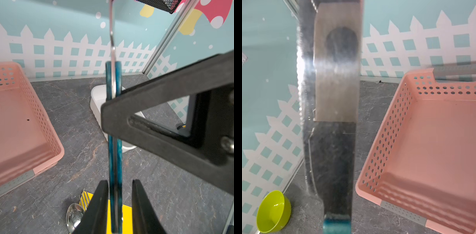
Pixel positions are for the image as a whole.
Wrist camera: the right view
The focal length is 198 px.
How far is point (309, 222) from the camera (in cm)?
52.9
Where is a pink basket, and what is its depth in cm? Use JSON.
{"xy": [440, 135], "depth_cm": 43.2}
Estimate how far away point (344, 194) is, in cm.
7.2
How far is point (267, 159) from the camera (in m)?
0.663
